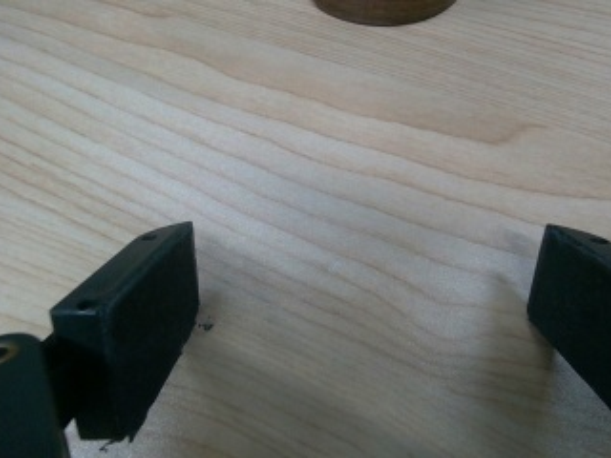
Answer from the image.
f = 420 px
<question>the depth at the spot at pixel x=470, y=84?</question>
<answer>I'd say 13.3cm.</answer>
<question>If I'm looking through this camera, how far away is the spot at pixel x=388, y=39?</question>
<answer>Close to 14.4cm.</answer>
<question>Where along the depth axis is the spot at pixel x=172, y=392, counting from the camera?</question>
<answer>Its depth is about 9.4cm.</answer>
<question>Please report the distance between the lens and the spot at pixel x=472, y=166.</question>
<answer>Depth: 11.8cm.</answer>
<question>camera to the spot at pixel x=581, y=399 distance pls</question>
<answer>Looks like 8.9cm.</answer>
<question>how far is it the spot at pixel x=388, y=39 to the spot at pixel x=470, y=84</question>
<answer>Estimated: 3.4cm.</answer>
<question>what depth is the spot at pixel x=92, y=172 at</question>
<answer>About 12.4cm.</answer>
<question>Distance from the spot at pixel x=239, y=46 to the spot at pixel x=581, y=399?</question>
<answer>About 14.4cm, straight-line.</answer>
